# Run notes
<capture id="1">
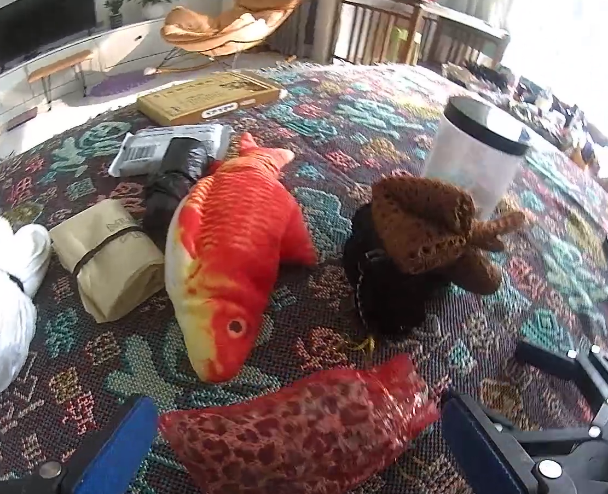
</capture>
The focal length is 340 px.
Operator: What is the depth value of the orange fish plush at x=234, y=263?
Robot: Approximately 7.9 in.
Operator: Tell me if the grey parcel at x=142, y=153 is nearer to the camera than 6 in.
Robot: no
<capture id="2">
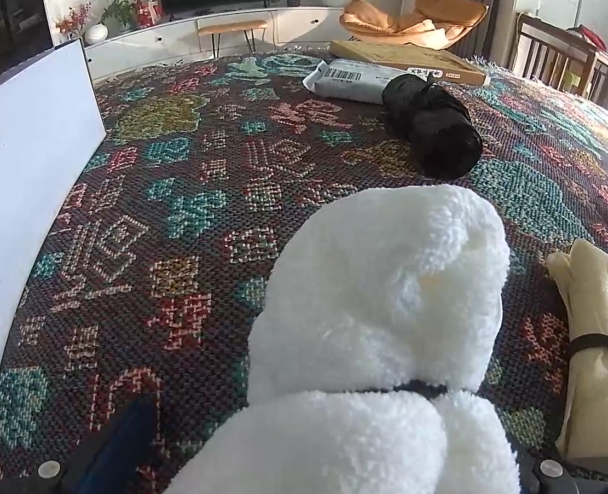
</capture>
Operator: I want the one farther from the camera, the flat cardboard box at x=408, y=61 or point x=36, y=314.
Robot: It's the flat cardboard box at x=408, y=61.
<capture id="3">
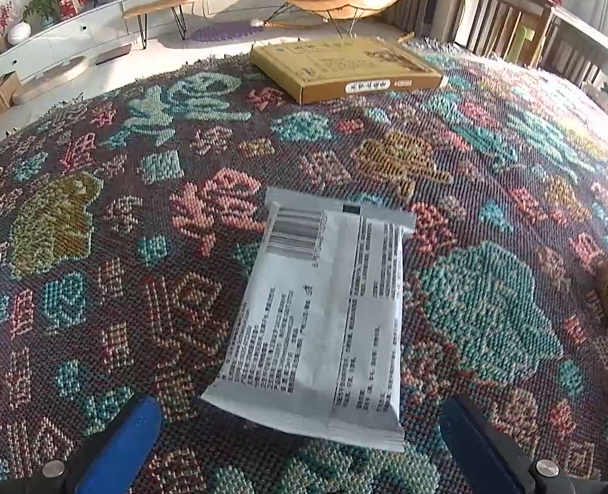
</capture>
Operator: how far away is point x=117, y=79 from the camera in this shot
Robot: It's roughly 60.5 in from the lens.
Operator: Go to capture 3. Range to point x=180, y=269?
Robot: Roughly 7.2 in from the viewpoint.
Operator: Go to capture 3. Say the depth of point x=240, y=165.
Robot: The camera is 9.5 in from point x=240, y=165.
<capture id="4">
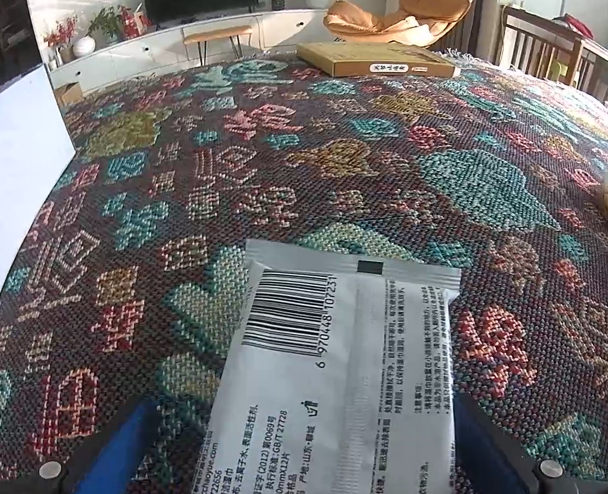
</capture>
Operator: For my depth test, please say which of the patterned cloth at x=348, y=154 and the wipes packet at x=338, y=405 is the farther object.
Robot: The patterned cloth, I'd say.
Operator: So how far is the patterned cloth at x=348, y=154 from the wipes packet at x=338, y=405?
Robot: That's roughly 7.1 in.
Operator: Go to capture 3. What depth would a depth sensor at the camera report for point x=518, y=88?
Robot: It's about 16.3 in away.
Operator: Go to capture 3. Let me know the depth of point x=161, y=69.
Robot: Depth: 61.2 in.
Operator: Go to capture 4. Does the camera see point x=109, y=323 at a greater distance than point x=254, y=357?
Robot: yes
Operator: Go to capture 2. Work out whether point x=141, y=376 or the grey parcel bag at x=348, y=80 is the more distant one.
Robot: The grey parcel bag at x=348, y=80.
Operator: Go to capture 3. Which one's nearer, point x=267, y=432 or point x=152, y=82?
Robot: Looks like point x=267, y=432.
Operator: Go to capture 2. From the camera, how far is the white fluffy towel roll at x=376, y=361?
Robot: It's roughly 2.8 in from the lens.
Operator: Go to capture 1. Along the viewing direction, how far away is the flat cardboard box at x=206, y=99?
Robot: 17.0 in, roughly.
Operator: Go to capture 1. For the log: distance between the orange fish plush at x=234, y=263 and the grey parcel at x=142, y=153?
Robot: Around 8.2 in.
